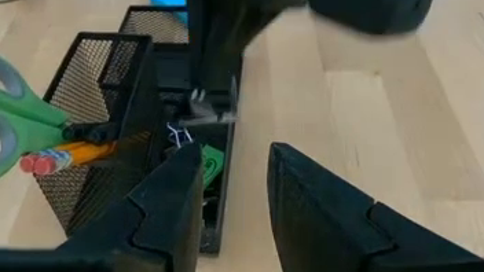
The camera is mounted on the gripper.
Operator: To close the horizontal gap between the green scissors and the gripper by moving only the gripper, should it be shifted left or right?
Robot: left
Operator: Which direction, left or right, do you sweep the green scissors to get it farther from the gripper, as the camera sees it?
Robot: left
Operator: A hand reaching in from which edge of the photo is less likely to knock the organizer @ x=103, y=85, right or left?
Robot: right
